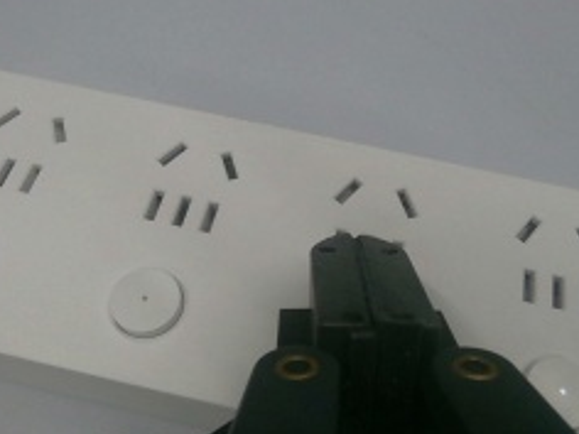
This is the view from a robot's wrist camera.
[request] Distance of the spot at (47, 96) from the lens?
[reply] 13.3 centimetres
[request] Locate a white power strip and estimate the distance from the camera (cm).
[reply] (268, 258), 11.4 centimetres
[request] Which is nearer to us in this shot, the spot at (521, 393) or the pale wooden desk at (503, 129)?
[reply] No pale wooden desk in view
